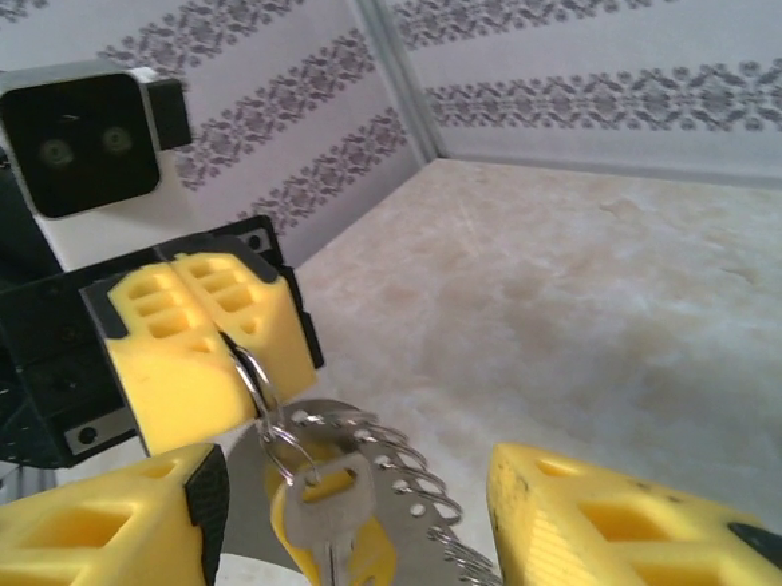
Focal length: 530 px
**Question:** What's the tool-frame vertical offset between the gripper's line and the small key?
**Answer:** down: 3.8 cm

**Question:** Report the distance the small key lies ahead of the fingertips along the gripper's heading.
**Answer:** ~1.8 cm

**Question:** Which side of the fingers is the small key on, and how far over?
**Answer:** left: 0.8 cm

